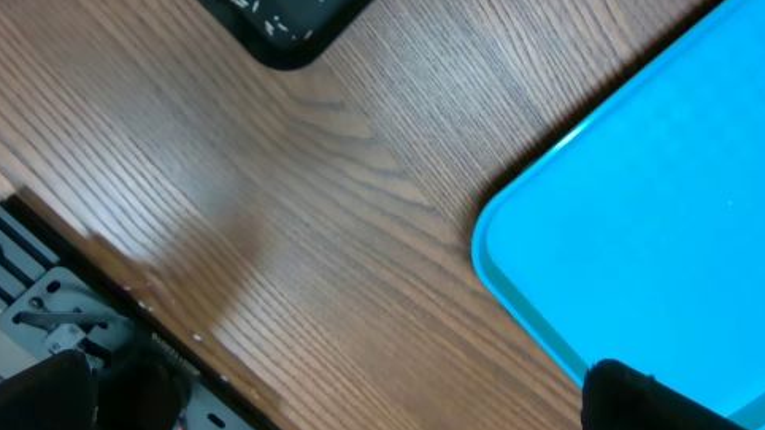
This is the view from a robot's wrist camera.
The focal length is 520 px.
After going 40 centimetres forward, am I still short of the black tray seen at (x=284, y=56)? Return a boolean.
False

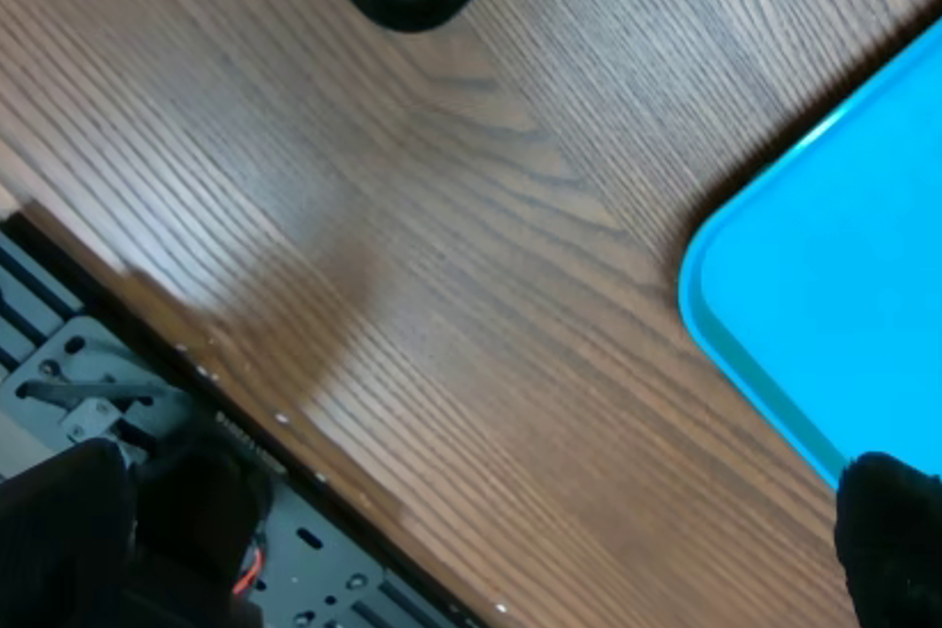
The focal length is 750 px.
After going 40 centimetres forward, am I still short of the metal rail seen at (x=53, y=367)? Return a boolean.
False

